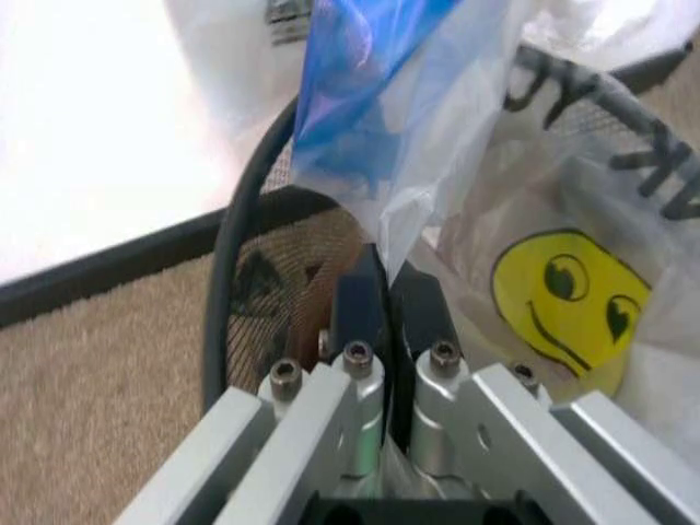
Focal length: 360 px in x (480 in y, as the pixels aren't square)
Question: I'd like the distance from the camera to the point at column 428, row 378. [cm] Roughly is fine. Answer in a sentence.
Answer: The point at column 428, row 378 appears at a camera distance of 9 cm.

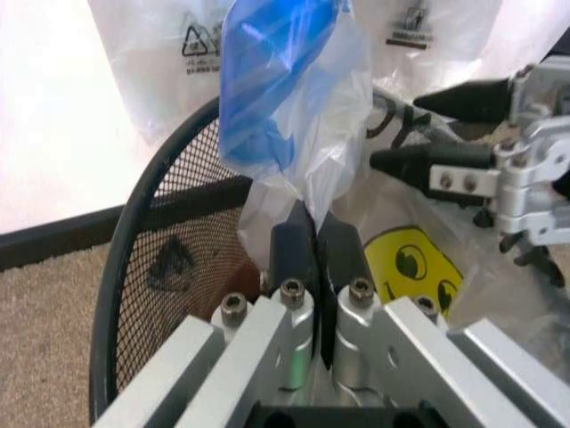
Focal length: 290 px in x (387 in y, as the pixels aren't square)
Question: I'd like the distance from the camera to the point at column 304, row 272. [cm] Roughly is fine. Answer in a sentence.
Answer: The point at column 304, row 272 appears at a camera distance of 10 cm.

